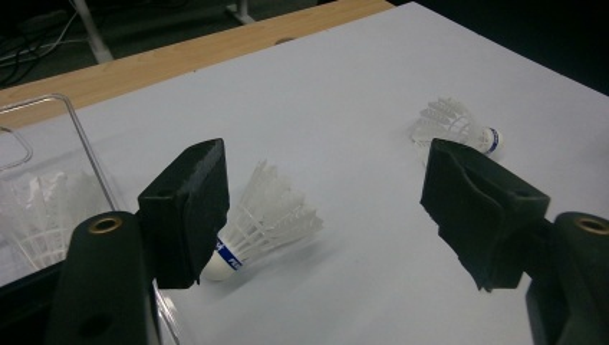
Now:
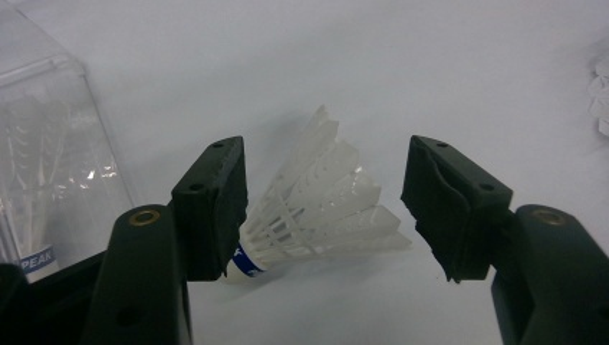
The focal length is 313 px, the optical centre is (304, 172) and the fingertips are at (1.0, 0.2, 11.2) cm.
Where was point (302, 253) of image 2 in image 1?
[268, 249]
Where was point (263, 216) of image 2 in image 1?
[239, 224]
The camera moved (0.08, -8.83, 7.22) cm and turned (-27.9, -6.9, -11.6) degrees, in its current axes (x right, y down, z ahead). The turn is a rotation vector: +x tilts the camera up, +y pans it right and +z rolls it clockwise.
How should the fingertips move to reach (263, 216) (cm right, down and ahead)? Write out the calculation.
In image 1: (239, 224)
Lens distortion: small
Corrected for the turn = (239, 224) rotated by (27.9, 6.9, 11.6) degrees = (283, 58)
Parallax in y = 58 − 216 = -158 px
Pixels from centre = 58 − 172 = -114 px
Depth = (focal length × move down − pixels from centre × move ahead) ÷ parallax = (313 × (-8.83) − (-114) × 7.22) ÷ (-158) = (-2763.79 − (-823.08)) ÷ (-158) = -1940.71 ÷ (-158) = 12.3 cm
Right of the camera = (x − centre x) × depth ÷ focal length = (263 − 304) × 12.3 ÷ 313 = -1.6 cm
Down from the camera = (y − centre y) × depth ÷ focal length = (216 − 172) × 12.3 ÷ 313 = 1.7 cm
From the fingertips = (right, down, depth) − fingertips = (-1.6, 1.7, 12.3) − (1.0, 0.2, 11.2) = (-2.6, 1.5, 1.1) cm
Would the fingertips close on that exact spot? maybe
